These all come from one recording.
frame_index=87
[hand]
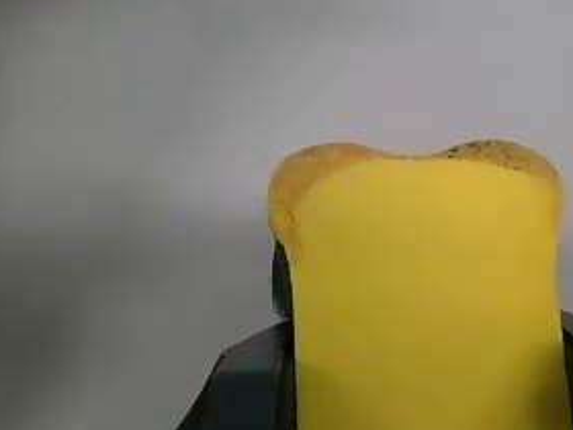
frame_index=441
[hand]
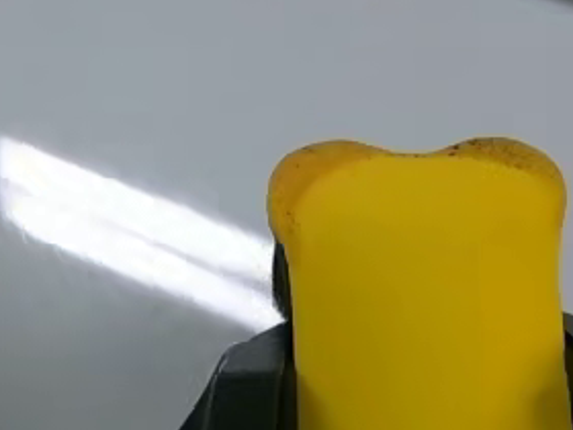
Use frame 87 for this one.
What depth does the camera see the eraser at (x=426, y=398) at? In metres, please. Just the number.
0.079
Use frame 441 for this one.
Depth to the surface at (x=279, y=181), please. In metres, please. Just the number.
0.097
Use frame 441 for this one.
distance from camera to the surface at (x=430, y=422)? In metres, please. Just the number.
0.080
